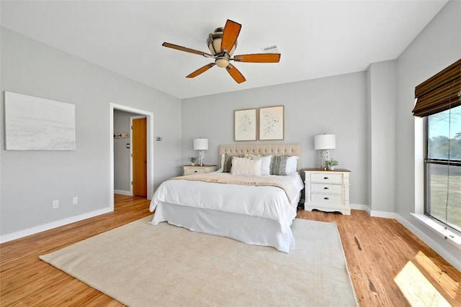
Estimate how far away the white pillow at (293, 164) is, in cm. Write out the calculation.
Edges: (292, 155), (289, 174)
Actual size: about 38.7 cm
Size in pixels = sqrt((292 - 289)^2 + (174 - 155)^2) = 19 px
Focal length: about 190 px
Depth = focal length * actual size / size in pixels = 190 * 38.7 / 19 = 387.0 cm
